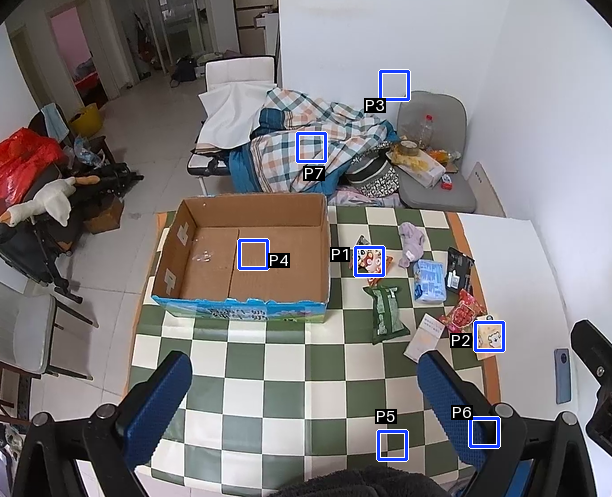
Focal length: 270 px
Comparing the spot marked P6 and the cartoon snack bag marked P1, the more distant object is the cartoon snack bag marked P1.
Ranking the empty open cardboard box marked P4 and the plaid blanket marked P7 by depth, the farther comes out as the plaid blanket.
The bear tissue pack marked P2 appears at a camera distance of 18.6 inches.
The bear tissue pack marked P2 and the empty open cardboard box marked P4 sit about 22.3 inches from each other.
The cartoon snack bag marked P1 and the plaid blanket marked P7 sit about 28.3 inches from each other.
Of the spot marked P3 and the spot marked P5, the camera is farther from the spot marked P3.
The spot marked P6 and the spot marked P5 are 19.0 inches apart.
